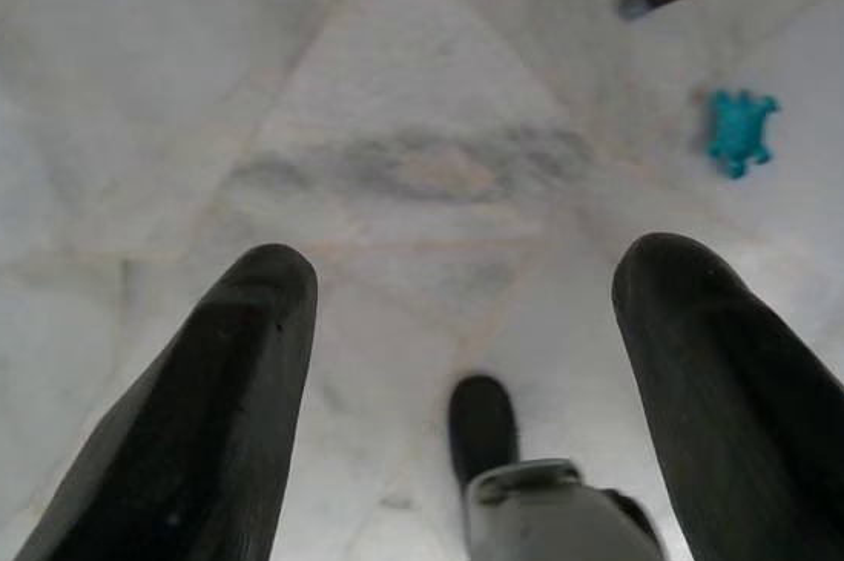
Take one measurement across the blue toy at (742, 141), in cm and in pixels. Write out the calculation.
True span ~ 9.0 cm
Endpoints: (740, 177), (745, 91)
Span in pixels = sqrt((745 - 740)**2 + (177 - 91)**2) = 86 px
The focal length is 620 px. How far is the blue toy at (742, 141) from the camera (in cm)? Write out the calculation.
Depth = focal length * true span / span in pixels = 620 * 9.0 / 86 = 64.9 cm
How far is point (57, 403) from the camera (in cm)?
65.8
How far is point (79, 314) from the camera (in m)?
0.663
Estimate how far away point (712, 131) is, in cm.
64.6
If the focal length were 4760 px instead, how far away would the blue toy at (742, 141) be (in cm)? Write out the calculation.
Depth = focal length * true span / span in pixels = 4760 * 9.0 / 86 = 498.1 cm
